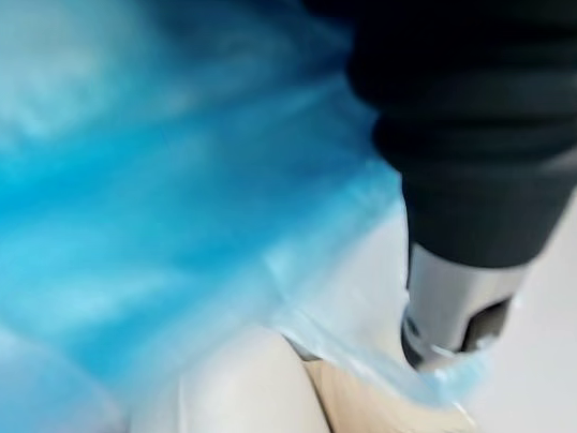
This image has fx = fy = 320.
depth at the spot at (246, 269): 11.2 cm.
camera-to-spot at (221, 314) distance: 11.3 cm.
the spot at (363, 135) distance from viewpoint: 10.2 cm.
shallower of the spot at (45, 54) and the spot at (334, 416): The spot at (45, 54).
the spot at (197, 145) depth from viewpoint: 9.4 cm.
the spot at (197, 145) to the spot at (45, 54) straight line: 4.0 cm.
point-to-point distance the spot at (246, 269)–the spot at (363, 135): 5.9 cm.
